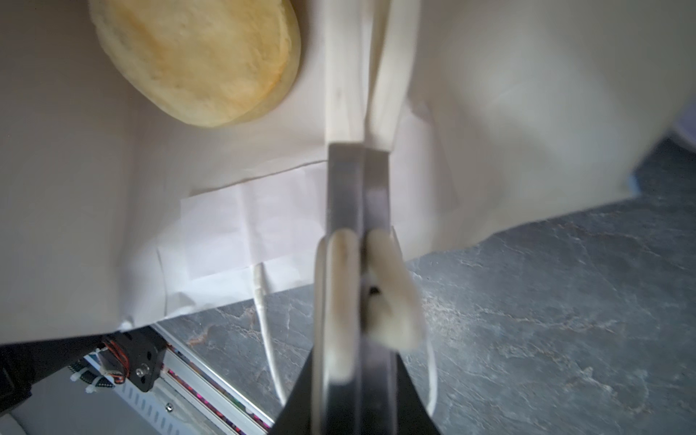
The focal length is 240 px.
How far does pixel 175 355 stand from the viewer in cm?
27.1

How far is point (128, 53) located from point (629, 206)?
26.7 centimetres

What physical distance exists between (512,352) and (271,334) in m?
0.190

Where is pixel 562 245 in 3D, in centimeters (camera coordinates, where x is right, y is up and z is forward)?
(12.5, -2.0, 14.5)

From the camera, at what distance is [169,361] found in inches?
10.81

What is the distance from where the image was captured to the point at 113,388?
1.018ft

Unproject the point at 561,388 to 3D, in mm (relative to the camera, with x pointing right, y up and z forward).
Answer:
(135, -108, 157)

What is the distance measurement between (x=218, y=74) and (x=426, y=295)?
0.177 m

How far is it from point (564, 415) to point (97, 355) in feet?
1.525

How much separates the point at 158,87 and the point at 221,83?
1.24 inches

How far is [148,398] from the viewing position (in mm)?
290

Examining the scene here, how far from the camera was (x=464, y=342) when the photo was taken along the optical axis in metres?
0.171

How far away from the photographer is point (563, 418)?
160 mm

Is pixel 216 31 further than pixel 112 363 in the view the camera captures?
No

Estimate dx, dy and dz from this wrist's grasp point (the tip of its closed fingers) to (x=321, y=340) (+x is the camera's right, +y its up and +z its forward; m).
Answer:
(-0.005, 0.024, -0.042)

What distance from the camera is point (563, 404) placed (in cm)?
15.8

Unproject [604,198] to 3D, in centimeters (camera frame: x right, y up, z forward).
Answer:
(14.0, 0.6, 13.6)

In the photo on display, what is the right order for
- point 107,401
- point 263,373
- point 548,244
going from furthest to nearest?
point 107,401
point 263,373
point 548,244

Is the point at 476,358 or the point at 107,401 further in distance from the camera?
the point at 107,401

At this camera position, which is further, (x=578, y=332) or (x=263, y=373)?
(x=263, y=373)

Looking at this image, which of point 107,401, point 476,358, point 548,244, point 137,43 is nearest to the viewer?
point 137,43

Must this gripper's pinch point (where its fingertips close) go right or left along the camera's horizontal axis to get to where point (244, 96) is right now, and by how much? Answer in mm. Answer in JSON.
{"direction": "left", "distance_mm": 53}

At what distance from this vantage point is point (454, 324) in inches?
6.73

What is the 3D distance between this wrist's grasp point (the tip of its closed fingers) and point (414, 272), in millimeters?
92

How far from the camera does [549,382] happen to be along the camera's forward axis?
15.9 centimetres

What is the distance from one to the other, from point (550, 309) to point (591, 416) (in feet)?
0.233

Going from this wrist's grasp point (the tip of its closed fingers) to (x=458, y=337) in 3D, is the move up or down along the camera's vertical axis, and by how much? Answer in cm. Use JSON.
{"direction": "down", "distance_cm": 3.4}
